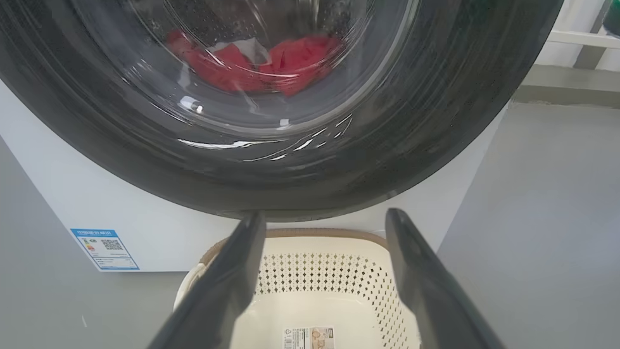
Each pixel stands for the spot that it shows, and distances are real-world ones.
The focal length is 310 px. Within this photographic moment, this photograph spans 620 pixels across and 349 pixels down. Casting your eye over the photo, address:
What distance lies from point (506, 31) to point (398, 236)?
0.252 meters

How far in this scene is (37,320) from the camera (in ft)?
1.646

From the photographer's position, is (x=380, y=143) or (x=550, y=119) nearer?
(x=380, y=143)

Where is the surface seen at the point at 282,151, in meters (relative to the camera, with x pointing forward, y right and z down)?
(0.354, -0.030, -0.025)

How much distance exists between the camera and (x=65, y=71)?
30.3cm

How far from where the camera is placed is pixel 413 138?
0.317 metres

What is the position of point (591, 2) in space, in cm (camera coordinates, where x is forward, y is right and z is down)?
(111.9, 108.3, -66.7)

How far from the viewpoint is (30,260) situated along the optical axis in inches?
23.28

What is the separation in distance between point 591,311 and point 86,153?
0.839m

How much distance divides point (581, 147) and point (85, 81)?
4.240 feet

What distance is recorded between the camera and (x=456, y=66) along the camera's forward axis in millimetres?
275

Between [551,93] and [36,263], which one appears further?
[551,93]

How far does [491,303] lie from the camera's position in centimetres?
53.6

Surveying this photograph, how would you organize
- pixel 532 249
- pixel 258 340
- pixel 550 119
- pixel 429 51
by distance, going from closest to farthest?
pixel 429 51, pixel 258 340, pixel 532 249, pixel 550 119

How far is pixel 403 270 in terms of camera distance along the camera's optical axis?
8.1 centimetres

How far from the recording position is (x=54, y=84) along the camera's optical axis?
30.4cm

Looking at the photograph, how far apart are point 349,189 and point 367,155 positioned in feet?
0.155

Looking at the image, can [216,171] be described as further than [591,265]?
No

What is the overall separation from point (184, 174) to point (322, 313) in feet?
1.073

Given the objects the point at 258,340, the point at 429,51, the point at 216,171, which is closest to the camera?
the point at 429,51

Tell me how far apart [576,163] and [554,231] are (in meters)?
0.367

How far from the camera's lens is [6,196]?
718 mm

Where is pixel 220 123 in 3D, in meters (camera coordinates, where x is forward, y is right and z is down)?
(0.381, -0.107, -0.060)
